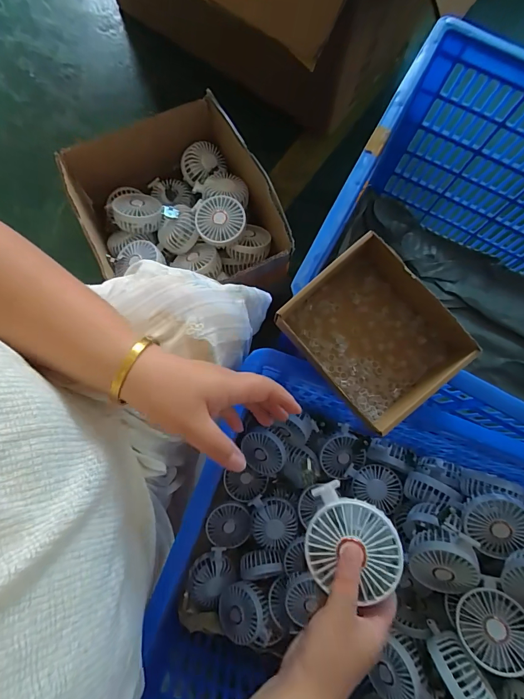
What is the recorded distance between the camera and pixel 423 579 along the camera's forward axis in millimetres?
519

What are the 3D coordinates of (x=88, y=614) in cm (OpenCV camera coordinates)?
(-11.0, 16.8, 23.3)

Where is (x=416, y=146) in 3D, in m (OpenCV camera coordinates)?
(0.284, -0.374, 0.677)

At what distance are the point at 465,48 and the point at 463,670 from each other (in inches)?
31.42

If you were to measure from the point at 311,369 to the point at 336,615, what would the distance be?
0.742 ft

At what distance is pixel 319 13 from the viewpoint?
570mm

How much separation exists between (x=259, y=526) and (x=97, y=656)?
461 millimetres

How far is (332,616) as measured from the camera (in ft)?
1.029

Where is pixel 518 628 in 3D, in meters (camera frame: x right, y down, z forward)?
(0.305, 0.332, 0.438)

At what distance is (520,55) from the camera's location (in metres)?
0.487

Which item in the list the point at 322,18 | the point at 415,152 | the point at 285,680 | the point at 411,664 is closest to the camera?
the point at 285,680

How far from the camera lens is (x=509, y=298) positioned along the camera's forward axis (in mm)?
809

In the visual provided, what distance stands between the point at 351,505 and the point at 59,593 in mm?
244

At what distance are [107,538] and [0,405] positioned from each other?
0.123 metres

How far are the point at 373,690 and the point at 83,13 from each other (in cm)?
153.3

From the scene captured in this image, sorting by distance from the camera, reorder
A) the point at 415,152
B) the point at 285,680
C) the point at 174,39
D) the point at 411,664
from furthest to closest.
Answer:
the point at 174,39 > the point at 415,152 > the point at 411,664 > the point at 285,680

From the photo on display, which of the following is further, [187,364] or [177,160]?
[177,160]

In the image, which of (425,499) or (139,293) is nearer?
(139,293)

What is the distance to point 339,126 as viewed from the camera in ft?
2.917

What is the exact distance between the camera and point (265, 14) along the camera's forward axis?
0.594m

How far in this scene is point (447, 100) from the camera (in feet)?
1.892

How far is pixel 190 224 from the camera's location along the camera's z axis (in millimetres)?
658

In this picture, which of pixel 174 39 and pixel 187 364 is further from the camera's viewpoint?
pixel 174 39
